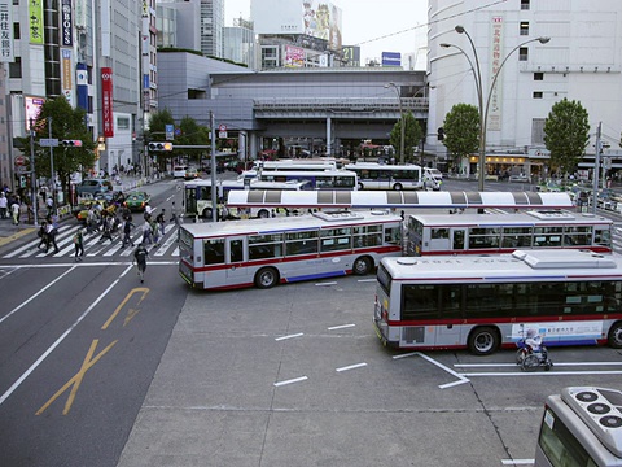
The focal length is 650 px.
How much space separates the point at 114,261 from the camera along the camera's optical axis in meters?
32.2

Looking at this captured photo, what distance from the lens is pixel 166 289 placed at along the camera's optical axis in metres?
26.2

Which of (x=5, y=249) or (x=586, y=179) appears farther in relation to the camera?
(x=586, y=179)

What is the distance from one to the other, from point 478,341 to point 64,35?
6061 cm

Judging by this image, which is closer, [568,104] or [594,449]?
[594,449]

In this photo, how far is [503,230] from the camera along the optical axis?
2734cm

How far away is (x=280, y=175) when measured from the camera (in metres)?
55.0

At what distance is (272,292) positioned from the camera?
2533cm

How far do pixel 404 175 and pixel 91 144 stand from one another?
28.3 m

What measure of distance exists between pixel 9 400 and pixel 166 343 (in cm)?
489

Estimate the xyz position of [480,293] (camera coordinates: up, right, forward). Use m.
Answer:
(-1.68, 4.72, 17.82)

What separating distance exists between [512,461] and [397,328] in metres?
5.97

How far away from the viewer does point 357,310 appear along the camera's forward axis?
74.5ft

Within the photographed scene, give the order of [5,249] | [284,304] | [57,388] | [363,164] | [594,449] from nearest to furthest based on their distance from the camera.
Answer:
[594,449] < [57,388] < [284,304] < [5,249] < [363,164]

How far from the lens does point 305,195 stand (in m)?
37.8

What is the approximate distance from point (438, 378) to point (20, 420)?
9781 mm

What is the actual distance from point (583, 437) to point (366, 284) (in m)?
18.0

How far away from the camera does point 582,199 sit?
51109 mm

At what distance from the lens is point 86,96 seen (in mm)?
71264

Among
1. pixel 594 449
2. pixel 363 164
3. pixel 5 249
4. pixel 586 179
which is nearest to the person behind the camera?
pixel 594 449

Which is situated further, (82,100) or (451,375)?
(82,100)

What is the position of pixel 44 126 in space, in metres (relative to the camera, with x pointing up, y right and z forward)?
(8.18, -20.32, 50.93)

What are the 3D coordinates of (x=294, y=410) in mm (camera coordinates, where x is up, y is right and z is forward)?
(-3987, -359, 14652)
